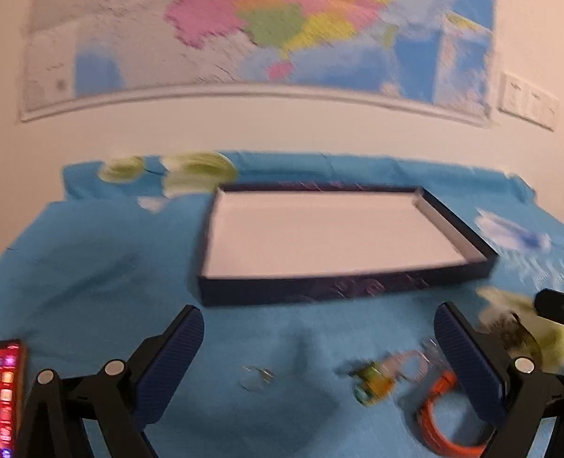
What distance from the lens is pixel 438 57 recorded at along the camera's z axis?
0.381 m

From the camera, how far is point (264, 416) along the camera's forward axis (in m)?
0.148

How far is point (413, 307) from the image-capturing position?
0.750 feet

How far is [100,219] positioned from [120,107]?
7.47 inches

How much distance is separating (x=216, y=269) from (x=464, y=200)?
0.436 meters

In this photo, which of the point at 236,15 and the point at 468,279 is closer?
the point at 468,279

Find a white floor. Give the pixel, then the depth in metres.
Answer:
[329,241], 0.313 metres

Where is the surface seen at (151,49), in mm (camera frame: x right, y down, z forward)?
(-209, -269, 344)

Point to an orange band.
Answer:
(443, 419)

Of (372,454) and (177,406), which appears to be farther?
(177,406)

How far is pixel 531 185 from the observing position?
53.7cm

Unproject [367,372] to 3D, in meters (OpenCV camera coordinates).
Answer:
(0.055, 0.098, 0.171)

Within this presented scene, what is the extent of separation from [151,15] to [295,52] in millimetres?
238

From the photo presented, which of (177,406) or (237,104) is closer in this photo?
(177,406)

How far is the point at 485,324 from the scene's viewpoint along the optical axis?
0.660ft

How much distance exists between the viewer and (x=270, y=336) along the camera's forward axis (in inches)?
8.03

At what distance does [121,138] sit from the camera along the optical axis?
1.334ft

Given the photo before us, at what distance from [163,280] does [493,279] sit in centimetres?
34.7

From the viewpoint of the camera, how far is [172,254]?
280mm

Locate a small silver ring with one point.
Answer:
[255,379]
